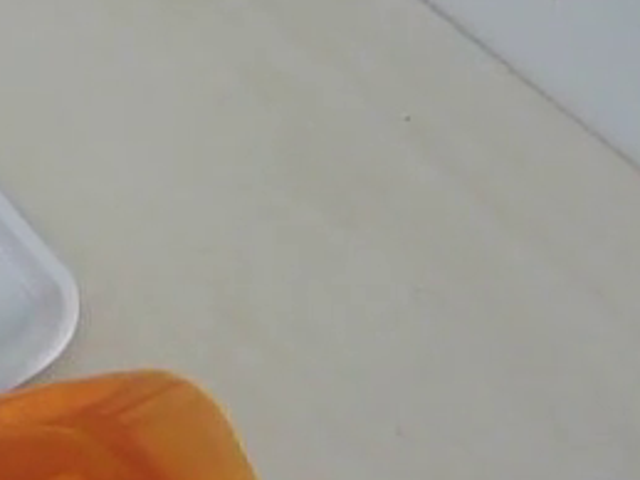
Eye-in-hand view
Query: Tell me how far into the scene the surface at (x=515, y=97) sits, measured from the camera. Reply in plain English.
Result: Approximately 52.2 centimeters.
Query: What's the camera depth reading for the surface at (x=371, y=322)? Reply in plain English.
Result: Looks like 46.2 centimeters.
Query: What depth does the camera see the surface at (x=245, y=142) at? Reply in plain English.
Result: The surface at (x=245, y=142) sits about 50.2 centimeters away.
